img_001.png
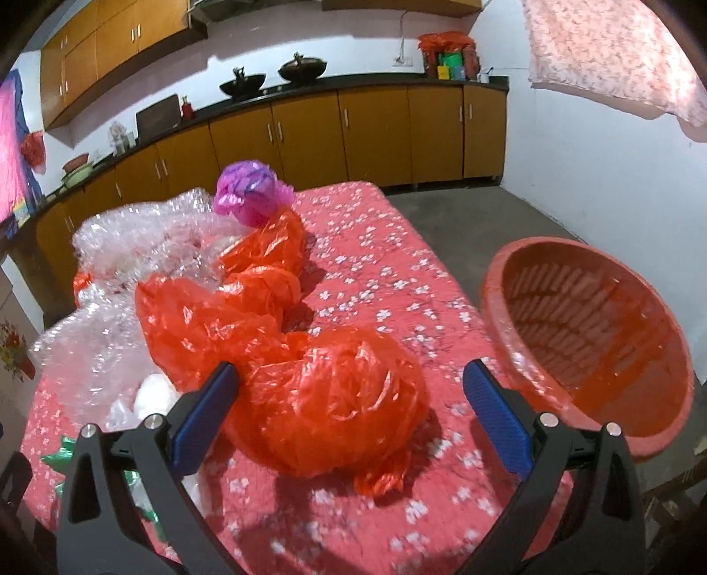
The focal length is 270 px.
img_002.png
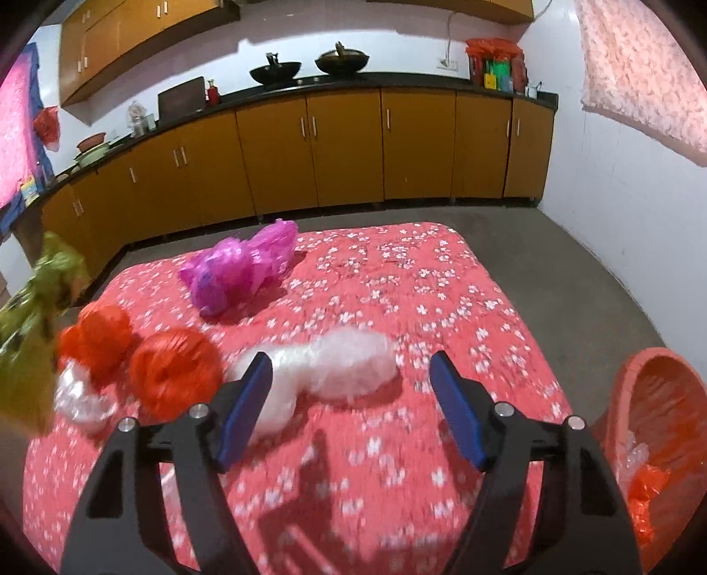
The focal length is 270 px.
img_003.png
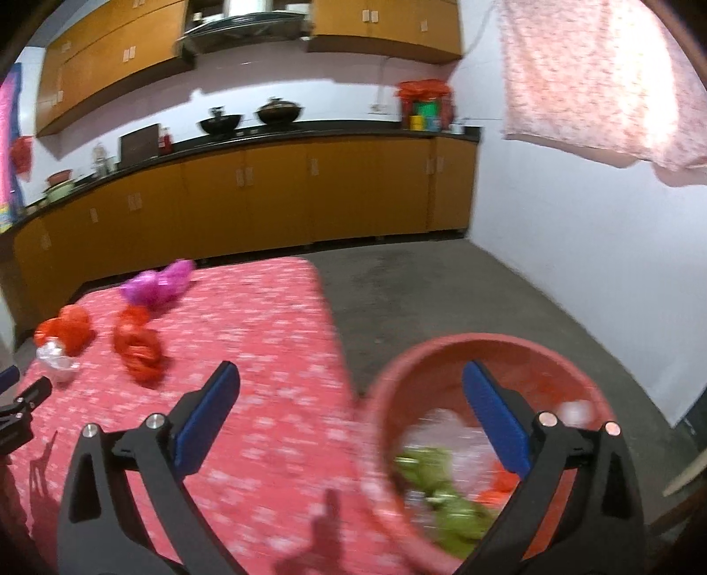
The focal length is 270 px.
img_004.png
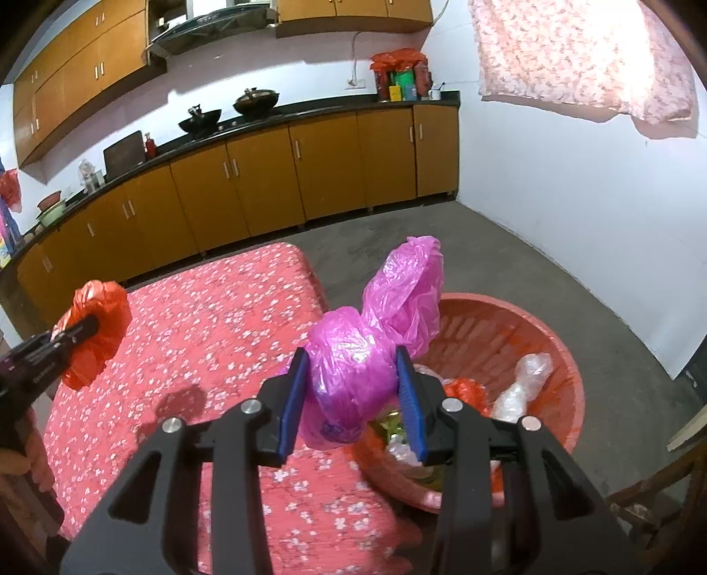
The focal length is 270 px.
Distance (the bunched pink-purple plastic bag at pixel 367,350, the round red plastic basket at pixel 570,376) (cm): 28
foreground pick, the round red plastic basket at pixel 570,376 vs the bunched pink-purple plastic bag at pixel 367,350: bunched pink-purple plastic bag
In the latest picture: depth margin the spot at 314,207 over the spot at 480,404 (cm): 139
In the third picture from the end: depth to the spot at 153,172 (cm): 121
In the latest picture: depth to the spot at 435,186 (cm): 181
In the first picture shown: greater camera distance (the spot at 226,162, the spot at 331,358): spot at 226,162
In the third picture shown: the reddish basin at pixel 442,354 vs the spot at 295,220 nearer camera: reddish basin at pixel 442,354
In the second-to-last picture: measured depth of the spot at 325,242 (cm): 178
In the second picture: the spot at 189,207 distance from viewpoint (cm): 140
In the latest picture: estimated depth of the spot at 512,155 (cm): 122
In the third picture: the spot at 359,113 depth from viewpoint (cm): 180
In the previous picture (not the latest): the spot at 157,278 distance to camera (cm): 33
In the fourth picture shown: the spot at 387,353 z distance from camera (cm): 11
